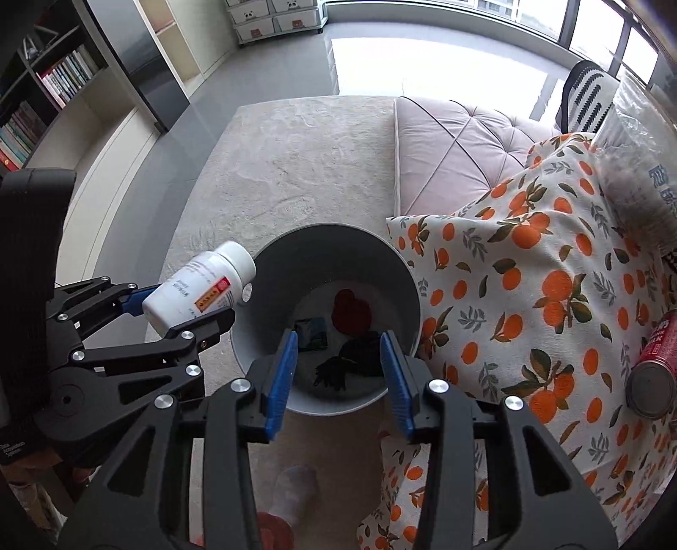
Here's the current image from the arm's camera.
Give the depth of the point at <203, 359> relative to the camera. Give it in m. 0.558 m
Give the depth of the bottle seen at <199, 286> relative to the camera. Give it in m. 0.143 m
Give the depth of the orange-print cloth seen at <550, 296> relative to the camera. Give it in m. 0.142 m
Give the depth of the point at <459, 181> relative to the camera. Give it in m. 0.525 m
Give the depth of the point at <340, 332> relative to the camera. Give it in m. 0.514 m
Give the depth of the point at <142, 410> relative to the camera. Give it in m. 0.061 m
